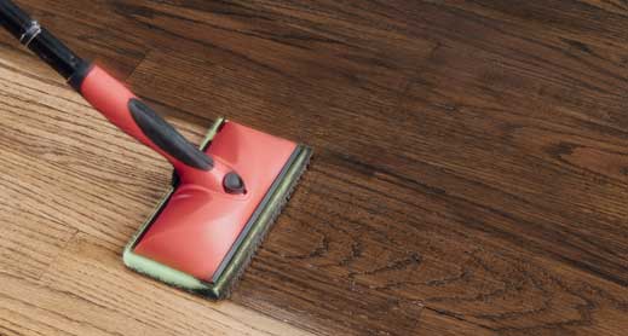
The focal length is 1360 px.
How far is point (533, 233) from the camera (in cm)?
170.9
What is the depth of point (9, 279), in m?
1.678
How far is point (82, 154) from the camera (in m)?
1.796
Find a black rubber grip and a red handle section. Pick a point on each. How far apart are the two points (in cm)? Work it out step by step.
Black rubber grip: pixel (167, 137), depth: about 156.0 cm
Red handle section: pixel (140, 121), depth: about 155.0 cm
Offset across the image: about 3.4 cm
Depth offset = 156.0 - 155.0 = 1.0 cm
Distance = sqrt(offset across the image^2 + depth offset^2) = sqrt(3.4^2 + 1.0^2) = 3.5 cm
